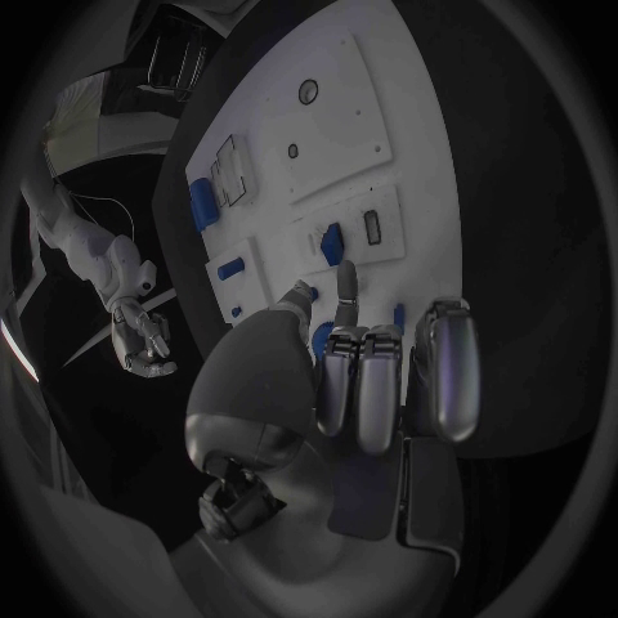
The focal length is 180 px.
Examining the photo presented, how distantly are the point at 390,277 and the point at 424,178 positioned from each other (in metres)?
0.078

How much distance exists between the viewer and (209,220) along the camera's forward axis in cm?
23.0

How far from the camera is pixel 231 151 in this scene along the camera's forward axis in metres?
0.168

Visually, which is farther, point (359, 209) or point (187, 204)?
point (187, 204)

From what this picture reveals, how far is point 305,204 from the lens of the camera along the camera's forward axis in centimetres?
17.2

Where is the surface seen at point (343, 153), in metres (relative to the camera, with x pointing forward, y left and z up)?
(0.128, -0.027, 0.107)

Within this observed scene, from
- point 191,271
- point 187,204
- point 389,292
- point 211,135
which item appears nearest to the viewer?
point 389,292

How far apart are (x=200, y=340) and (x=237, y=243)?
424 mm

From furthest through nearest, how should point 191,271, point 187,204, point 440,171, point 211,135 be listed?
point 191,271 → point 187,204 → point 211,135 → point 440,171

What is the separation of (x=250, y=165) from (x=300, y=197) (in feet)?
0.280

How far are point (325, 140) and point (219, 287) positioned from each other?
0.256 m

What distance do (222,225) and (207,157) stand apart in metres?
0.098

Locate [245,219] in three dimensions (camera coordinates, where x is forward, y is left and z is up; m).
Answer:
(0.221, 0.092, 0.099)

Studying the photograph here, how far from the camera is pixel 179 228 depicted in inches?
13.78

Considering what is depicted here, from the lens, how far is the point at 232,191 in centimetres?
19.0

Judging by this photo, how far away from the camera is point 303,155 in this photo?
145 millimetres

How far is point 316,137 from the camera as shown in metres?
0.132

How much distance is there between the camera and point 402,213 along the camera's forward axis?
0.425 ft

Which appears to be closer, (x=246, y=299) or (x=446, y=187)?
(x=446, y=187)

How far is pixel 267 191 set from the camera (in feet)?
0.618

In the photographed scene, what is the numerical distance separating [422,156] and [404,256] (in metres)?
0.072

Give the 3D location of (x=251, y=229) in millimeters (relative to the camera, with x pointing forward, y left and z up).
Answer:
(222, 81, 87)

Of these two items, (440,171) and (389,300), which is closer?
(440,171)
